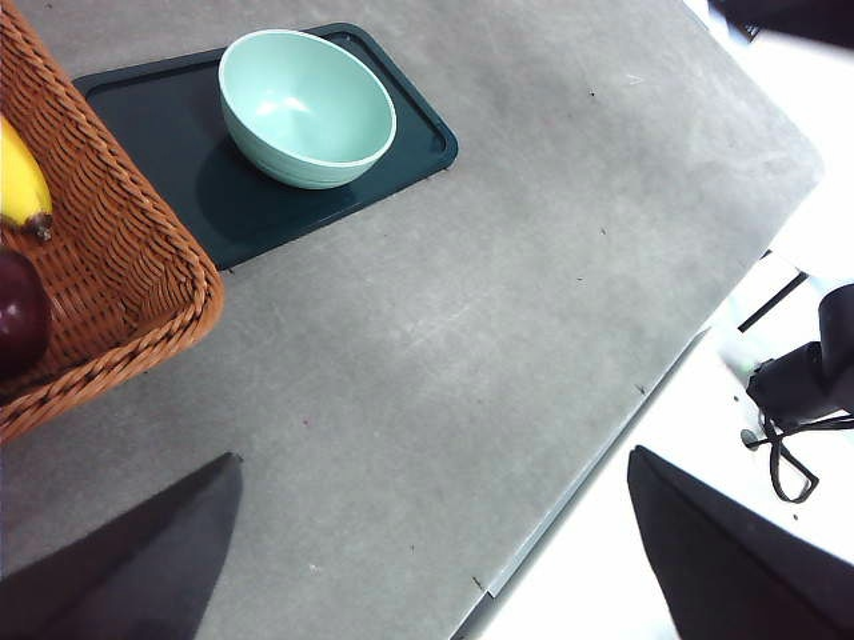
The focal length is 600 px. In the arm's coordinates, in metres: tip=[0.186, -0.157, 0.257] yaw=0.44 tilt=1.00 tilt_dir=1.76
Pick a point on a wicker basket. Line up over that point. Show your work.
Wicker basket: at (135, 290)
Going straight down, the gripper lands at: (271, 627)
Offset right in the picture: about -0.103 m
Offset up in the picture: about 0.159 m
Picture right, in the arm's axes = (cos(yaw), sin(yaw)) = (cos(0.44), sin(0.44)) = (0.905, 0.426)
Picture up, in the arm's axes = (-sin(yaw), cos(yaw)) = (-0.426, 0.905)
Move = offset right * picture right + offset up * picture up = -0.103 * (0.905, 0.426) + 0.159 * (-0.426, 0.905) = (-0.161, 0.100) m
Goal = tip + move = (0.186, -0.157) + (-0.161, 0.100) = (0.025, -0.057) m
Length of the move = sqrt((-0.161)^2 + 0.100^2) = 0.190 m
Lined up already (within 0.02 m)? 0.190 >= 0.02, so no
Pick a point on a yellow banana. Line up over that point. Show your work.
Yellow banana: at (24, 196)
Going straight down, the gripper lands at: (271, 627)
Offset right in the picture: about -0.160 m
Offset up in the picture: about 0.181 m
Picture right, in the arm's axes = (cos(yaw), sin(yaw)) = (cos(0.44), sin(0.44)) = (0.905, 0.426)
Picture up, in the arm's axes = (-sin(yaw), cos(yaw)) = (-0.426, 0.905)
Move = offset right * picture right + offset up * picture up = -0.160 * (0.905, 0.426) + 0.181 * (-0.426, 0.905) = (-0.222, 0.096) m
Goal = tip + move = (0.186, -0.157) + (-0.222, 0.096) = (-0.036, -0.061) m
Length of the move = sqrt((-0.222)^2 + 0.096^2) = 0.242 m
Lined up already (within 0.02 m)? 0.242 >= 0.02, so no
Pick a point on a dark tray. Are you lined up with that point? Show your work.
Dark tray: at (158, 107)
Going straight down, the gripper lands at: (271, 627)
Offset right in the picture: about -0.130 m
Offset up in the picture: about 0.319 m
Picture right, in the arm's axes = (cos(yaw), sin(yaw)) = (cos(0.44), sin(0.44)) = (0.905, 0.426)
Picture up, in the arm's axes = (-sin(yaw), cos(yaw)) = (-0.426, 0.905)
Move = offset right * picture right + offset up * picture up = -0.130 * (0.905, 0.426) + 0.319 * (-0.426, 0.905) = (-0.254, 0.233) m
Goal = tip + move = (0.186, -0.157) + (-0.254, 0.233) = (-0.068, 0.076) m
Length of the move = sqrt((-0.254)^2 + 0.233^2) = 0.345 m
Lined up (within 0.02 m)? 0.345 >= 0.02, so no
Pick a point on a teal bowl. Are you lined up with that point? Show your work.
Teal bowl: at (310, 114)
Going straight down, the gripper lands at: (271, 627)
Offset right in the picture: about -0.029 m, after correcting for the viewing angle (in raw pixels, the point is right of the landing spot)
Offset up in the picture: about 0.357 m
Picture right, in the arm's axes = (cos(yaw), sin(yaw)) = (cos(0.44), sin(0.44)) = (0.905, 0.426)
Picture up, in the arm's axes = (-sin(yaw), cos(yaw)) = (-0.426, 0.905)
Move = offset right * picture right + offset up * picture up = -0.029 * (0.905, 0.426) + 0.357 * (-0.426, 0.905) = (-0.178, 0.311) m
Goal = tip + move = (0.186, -0.157) + (-0.178, 0.311) = (0.008, 0.154) m
Length of the move = sqrt((-0.178)^2 + 0.311^2) = 0.358 m
Lined up (within 0.02 m)? 0.358 >= 0.02, so no
